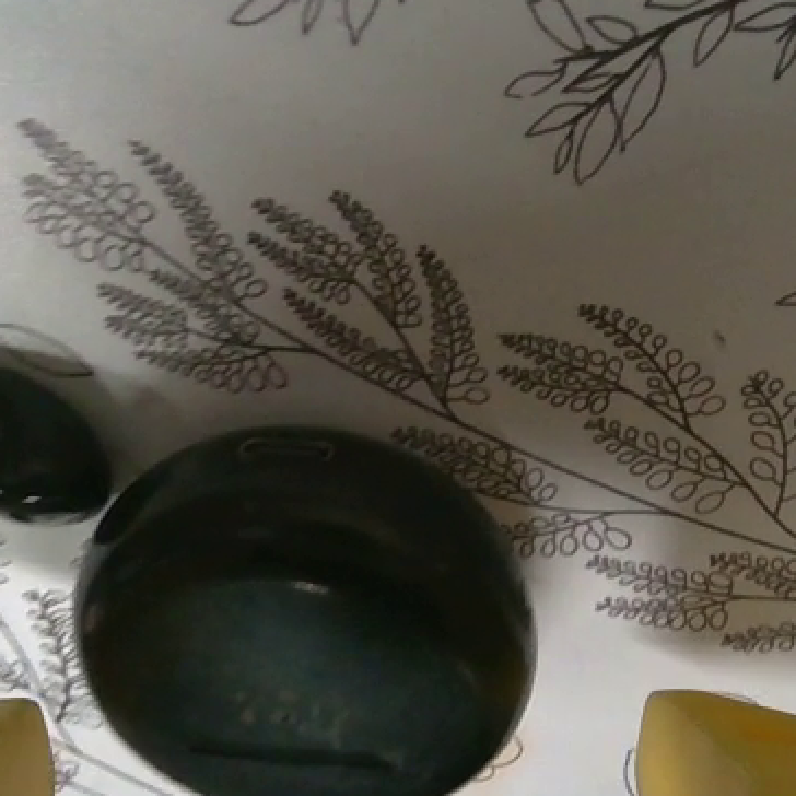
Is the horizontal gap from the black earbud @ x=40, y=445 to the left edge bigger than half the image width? No
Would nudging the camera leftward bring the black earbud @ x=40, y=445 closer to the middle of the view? Yes
